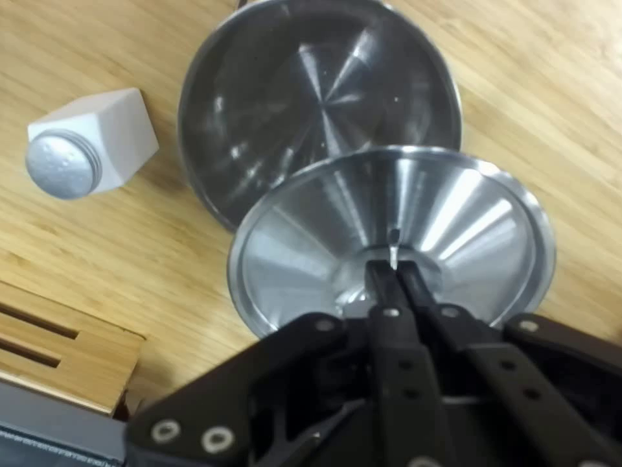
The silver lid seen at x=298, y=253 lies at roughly 175 mm from the camera.
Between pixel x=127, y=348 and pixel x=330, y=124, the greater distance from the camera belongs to pixel x=127, y=348.
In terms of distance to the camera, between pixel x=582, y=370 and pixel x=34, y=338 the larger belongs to pixel x=34, y=338.
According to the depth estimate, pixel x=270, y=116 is 224 mm from the camera.
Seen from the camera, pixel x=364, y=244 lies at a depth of 169 mm.
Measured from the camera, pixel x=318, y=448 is 86 mm away.
